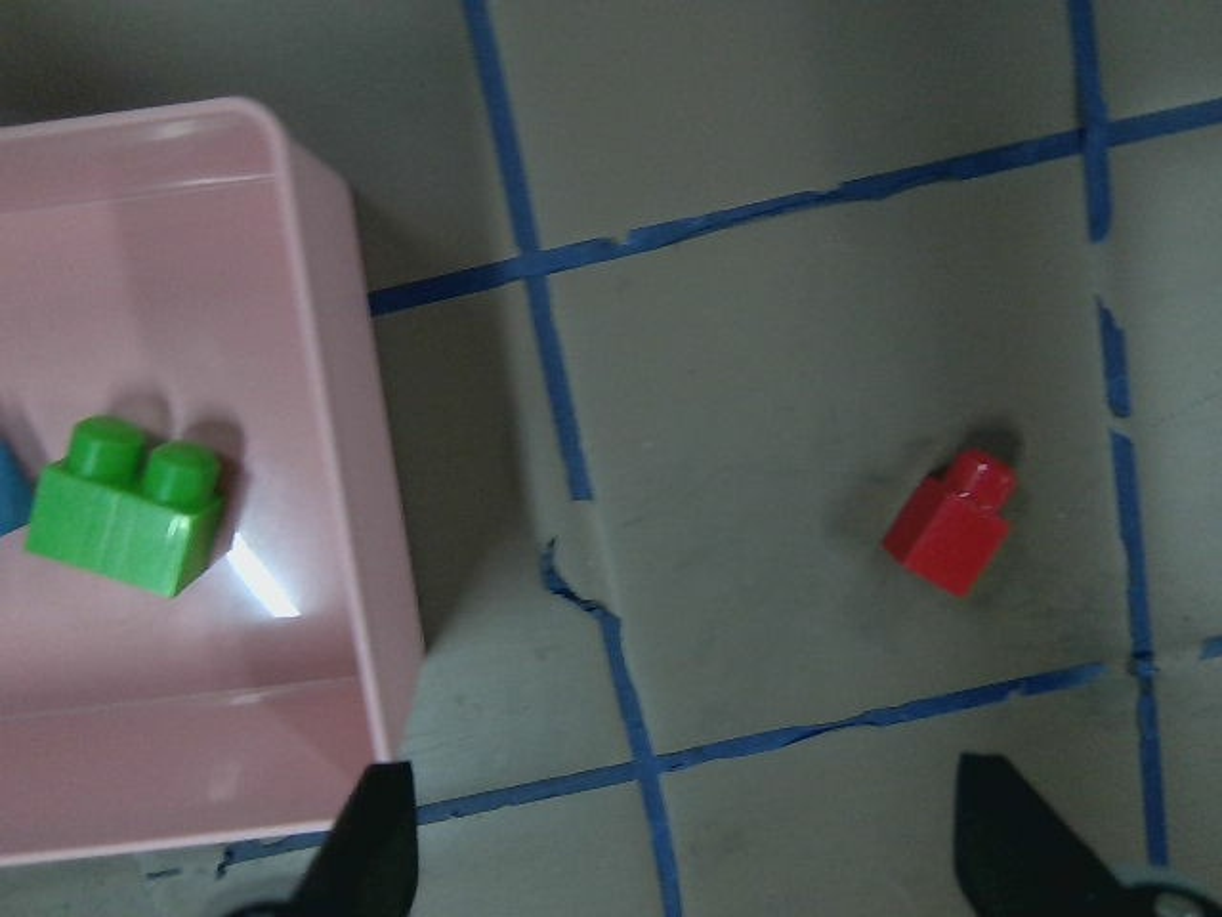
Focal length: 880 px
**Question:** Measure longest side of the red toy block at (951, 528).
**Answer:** The span of the red toy block at (951, 528) along its longest direction is 6 cm.

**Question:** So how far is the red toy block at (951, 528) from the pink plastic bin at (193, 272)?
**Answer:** The estimated distance from the pink plastic bin at (193, 272) to the red toy block at (951, 528) is 33 cm.

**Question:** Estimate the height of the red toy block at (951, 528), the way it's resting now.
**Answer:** In this pose, the height of the red toy block at (951, 528) is 3 cm.

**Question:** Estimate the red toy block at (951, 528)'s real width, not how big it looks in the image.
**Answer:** Edge to edge, the red toy block at (951, 528) spans 4 cm.

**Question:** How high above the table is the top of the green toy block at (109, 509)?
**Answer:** The top of the green toy block at (109, 509) is 3 cm above the table.

